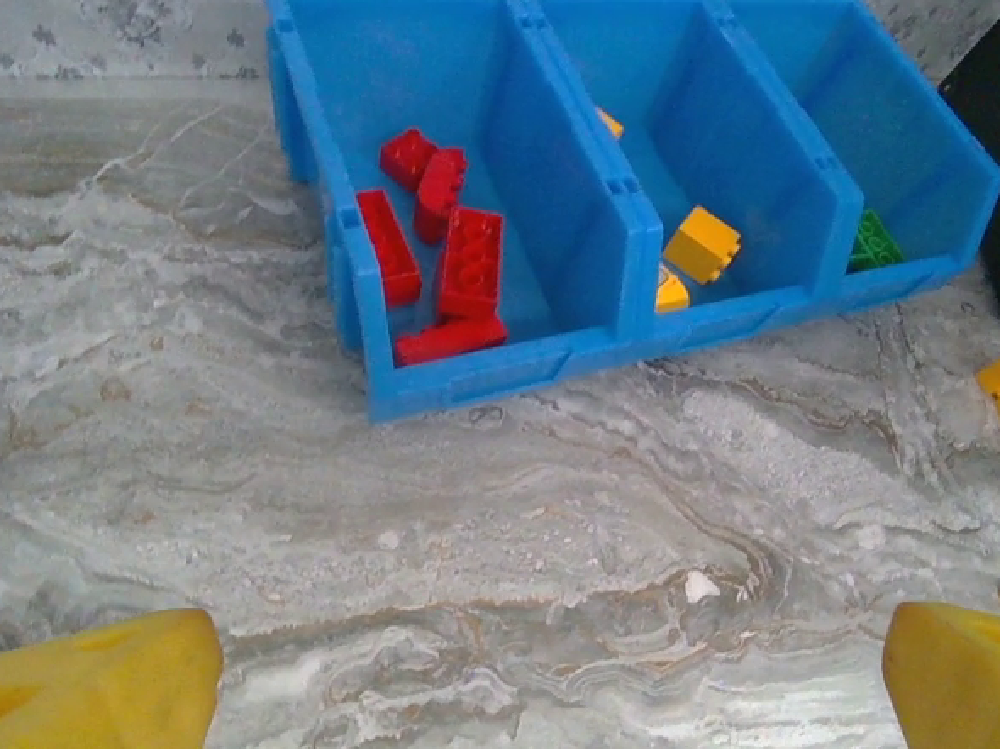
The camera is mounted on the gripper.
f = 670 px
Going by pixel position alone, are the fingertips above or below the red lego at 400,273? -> Below.
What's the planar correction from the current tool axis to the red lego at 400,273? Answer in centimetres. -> 8.5 centimeters left, 3.2 centimeters down.
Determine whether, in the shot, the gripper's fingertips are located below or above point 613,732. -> Above.
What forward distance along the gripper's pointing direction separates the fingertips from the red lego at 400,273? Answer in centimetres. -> 31.0 centimeters.
